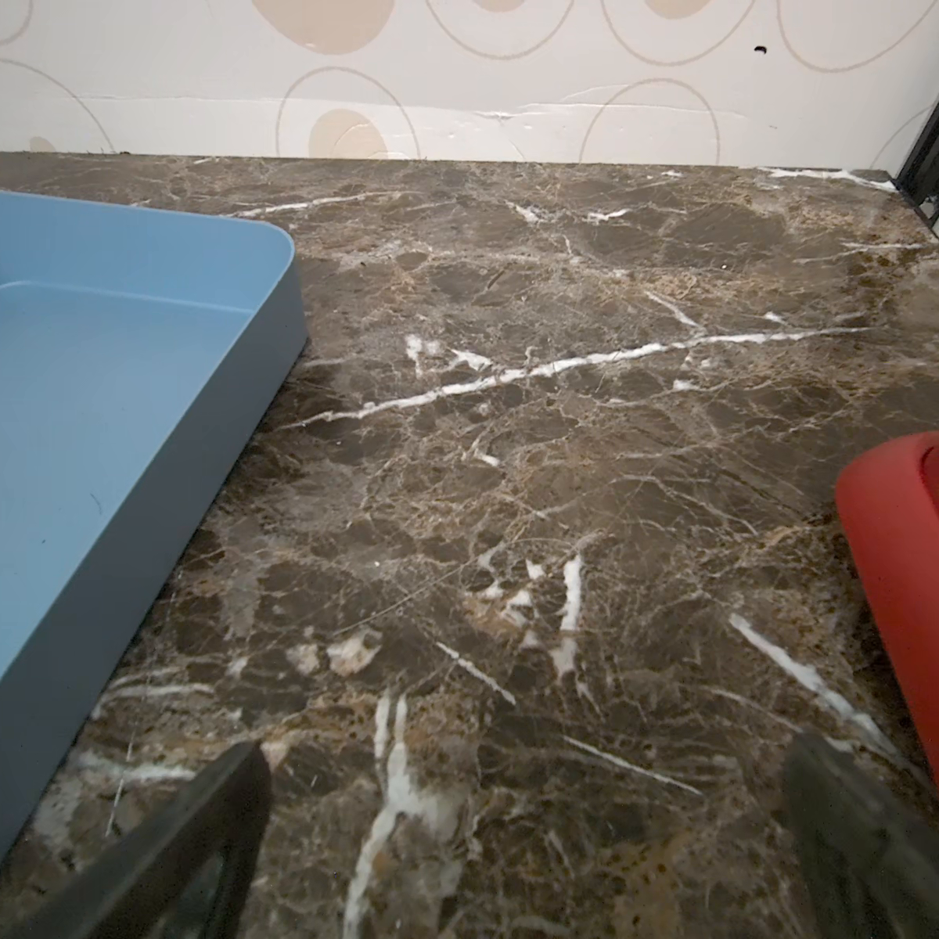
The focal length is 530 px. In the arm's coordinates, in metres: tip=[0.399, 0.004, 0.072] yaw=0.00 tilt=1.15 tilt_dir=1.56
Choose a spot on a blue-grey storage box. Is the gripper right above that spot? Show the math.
Blue-grey storage box: at (34, 360)
Where the gripper would land: (523, 821)
Gap right in the image ≈ -0.220 m
Gap up in the image ≈ 0.159 m
Image right, in the arm's axes = (cos(yaw), sin(yaw)) = (cos(0.00), sin(0.00)) = (1.000, 0.000)
Image up, in the arm's axes = (-sin(yaw), cos(yaw)) = (0.000, 1.000)
Move = gap right × image right + gap up × image up = -0.220 × (1.000, 0.000) + 0.159 × (0.000, 1.000) = (-0.220, 0.159) m
Goal = tip + move = (0.399, 0.004) + (-0.220, 0.159) = (0.179, 0.163) m
Length of the move = √((-0.220)² + 0.159²) = 0.271 m
Lined up (within 0.02 m)? 0.271 ≥ 0.02, so no
